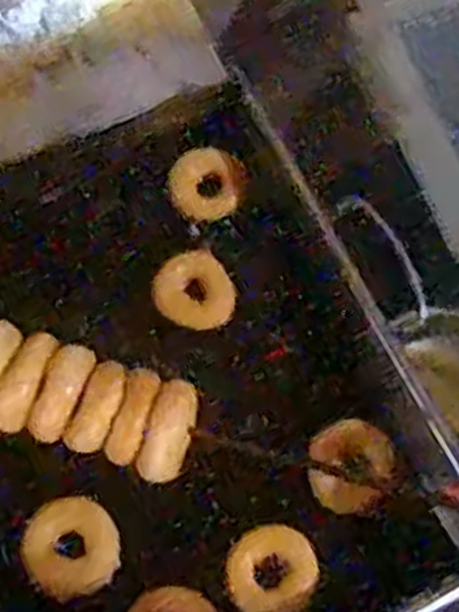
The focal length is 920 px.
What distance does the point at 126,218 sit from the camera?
2.829 ft

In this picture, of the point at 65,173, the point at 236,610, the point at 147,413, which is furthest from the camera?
the point at 65,173

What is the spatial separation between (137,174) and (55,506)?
0.304 meters

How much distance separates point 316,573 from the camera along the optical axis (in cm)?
76.1

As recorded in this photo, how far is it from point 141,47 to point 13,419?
37.0 cm

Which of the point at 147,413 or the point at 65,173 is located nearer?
the point at 147,413

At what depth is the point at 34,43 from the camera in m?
0.810

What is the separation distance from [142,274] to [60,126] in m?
0.158

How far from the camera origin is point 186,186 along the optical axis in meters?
0.870

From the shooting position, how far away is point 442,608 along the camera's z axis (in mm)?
707

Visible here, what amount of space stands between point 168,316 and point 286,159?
18.5cm

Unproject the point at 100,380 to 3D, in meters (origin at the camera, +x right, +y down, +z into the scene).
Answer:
(-0.096, 0.054, 0.697)

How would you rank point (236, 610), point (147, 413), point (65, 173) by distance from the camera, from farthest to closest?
point (65, 173)
point (236, 610)
point (147, 413)

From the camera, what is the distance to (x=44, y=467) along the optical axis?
0.801m

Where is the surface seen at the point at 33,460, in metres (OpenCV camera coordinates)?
(-0.167, 0.130, 0.801)

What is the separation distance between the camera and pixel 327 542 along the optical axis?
2.518 ft

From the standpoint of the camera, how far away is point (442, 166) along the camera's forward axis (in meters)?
0.805

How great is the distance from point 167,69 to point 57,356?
12.26 inches

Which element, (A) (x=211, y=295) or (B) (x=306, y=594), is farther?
(A) (x=211, y=295)

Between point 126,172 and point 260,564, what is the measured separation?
36.4cm

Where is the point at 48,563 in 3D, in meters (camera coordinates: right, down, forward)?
(-0.145, 0.203, 0.765)

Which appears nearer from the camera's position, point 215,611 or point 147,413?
point 147,413

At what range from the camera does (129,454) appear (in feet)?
2.249
